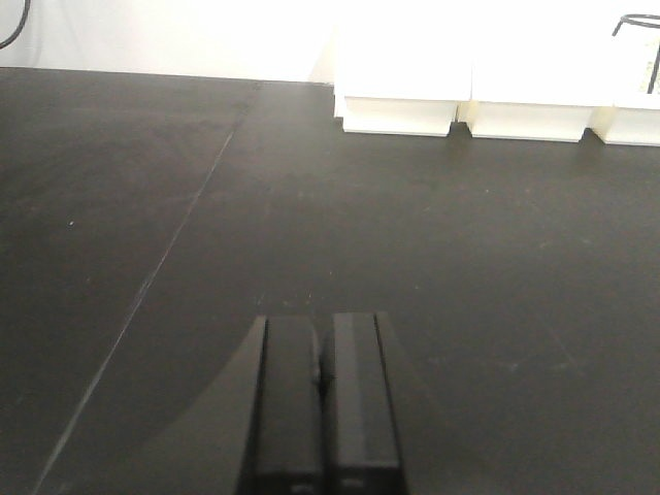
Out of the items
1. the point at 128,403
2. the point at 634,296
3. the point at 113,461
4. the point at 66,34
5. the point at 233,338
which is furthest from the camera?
the point at 66,34

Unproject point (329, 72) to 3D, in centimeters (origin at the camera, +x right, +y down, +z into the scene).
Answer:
(1.4, -23.2, 78.9)

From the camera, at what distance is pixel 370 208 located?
1.541 ft

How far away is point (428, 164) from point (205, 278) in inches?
11.42

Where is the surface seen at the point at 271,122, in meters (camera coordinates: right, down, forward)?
(-0.061, -0.128, 0.645)

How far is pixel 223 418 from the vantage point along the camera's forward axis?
0.254ft

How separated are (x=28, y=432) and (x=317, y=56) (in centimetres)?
65.1

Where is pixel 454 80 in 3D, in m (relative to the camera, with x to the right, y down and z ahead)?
(0.153, -0.162, 0.586)

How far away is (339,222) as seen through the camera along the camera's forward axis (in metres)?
0.446

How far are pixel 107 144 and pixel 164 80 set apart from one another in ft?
0.786

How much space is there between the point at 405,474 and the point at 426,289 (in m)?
0.313

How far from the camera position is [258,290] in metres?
0.365

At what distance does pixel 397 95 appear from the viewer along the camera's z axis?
57.7cm

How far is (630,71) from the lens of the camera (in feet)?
2.104

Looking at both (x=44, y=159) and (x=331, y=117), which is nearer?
(x=44, y=159)

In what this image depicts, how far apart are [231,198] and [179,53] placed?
42.0 centimetres

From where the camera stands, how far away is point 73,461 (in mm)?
250

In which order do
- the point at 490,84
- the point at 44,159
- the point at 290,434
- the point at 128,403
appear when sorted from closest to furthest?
1. the point at 290,434
2. the point at 128,403
3. the point at 44,159
4. the point at 490,84

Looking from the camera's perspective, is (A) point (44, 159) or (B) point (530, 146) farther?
(B) point (530, 146)

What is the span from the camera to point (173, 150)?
0.563 m

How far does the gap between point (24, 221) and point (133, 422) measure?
0.241m

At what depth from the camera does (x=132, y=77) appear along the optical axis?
30.69 inches

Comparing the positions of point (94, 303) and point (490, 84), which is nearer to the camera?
point (94, 303)
